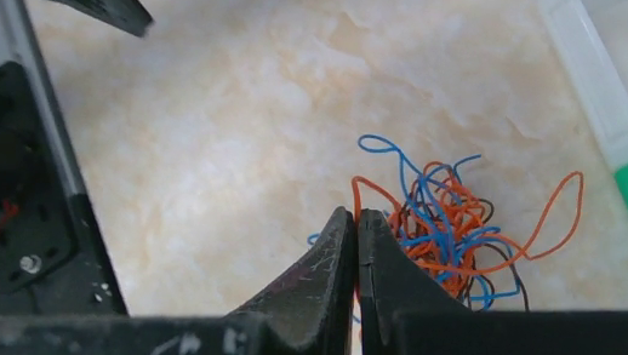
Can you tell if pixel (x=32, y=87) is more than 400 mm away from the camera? yep
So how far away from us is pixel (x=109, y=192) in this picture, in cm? about 43.7 cm
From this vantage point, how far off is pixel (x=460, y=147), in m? about 0.344 m
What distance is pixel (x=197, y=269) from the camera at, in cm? about 39.5 cm
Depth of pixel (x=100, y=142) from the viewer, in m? about 0.451 m
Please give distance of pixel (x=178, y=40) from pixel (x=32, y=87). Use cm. about 14.5 cm
